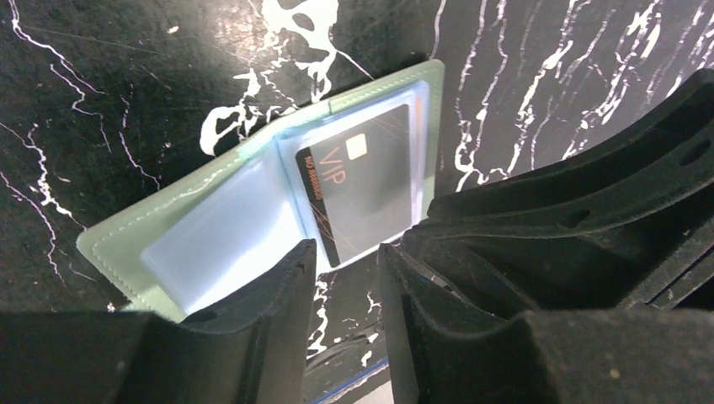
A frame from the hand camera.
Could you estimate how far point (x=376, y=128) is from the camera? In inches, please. It's roughly 6in from the lens.
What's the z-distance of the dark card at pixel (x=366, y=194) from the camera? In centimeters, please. Around 18cm.
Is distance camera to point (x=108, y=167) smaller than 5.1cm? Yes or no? No
